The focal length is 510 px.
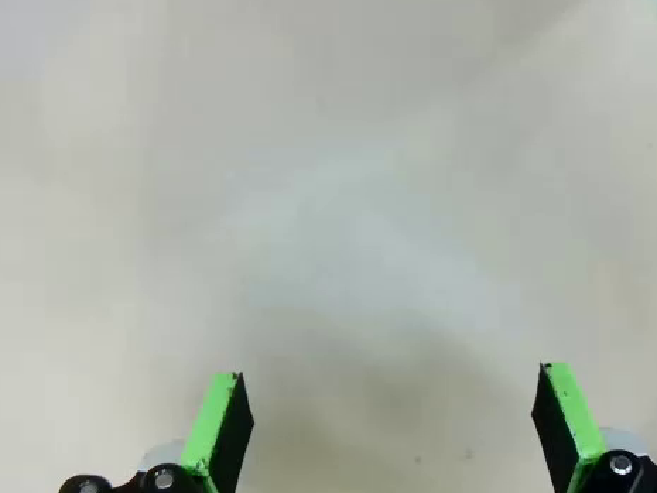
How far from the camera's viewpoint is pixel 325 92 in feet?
0.854

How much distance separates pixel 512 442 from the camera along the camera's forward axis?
247 mm

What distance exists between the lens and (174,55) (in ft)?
0.848

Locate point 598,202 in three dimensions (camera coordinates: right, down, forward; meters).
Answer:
(0.152, -0.025, 0.263)

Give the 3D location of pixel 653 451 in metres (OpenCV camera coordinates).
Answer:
(0.195, 0.125, 0.250)

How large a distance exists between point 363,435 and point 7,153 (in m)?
0.247

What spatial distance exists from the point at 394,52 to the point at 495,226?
10.8 centimetres

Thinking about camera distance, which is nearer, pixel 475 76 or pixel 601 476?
pixel 601 476

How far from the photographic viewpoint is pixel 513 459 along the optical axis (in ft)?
0.807

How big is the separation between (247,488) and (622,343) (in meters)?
0.219

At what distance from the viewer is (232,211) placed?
252 mm

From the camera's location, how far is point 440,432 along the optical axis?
0.246 m

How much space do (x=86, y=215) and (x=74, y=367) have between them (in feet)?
0.259

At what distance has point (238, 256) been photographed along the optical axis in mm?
250

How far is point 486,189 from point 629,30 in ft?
0.530

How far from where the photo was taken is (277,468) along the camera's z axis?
240mm

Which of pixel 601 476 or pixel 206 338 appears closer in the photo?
pixel 601 476

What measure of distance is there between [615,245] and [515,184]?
0.071 meters

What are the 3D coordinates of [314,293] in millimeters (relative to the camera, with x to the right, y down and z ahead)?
(-7, 23, 250)

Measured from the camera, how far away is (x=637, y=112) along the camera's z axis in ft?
0.888

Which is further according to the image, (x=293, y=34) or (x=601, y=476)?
(x=293, y=34)
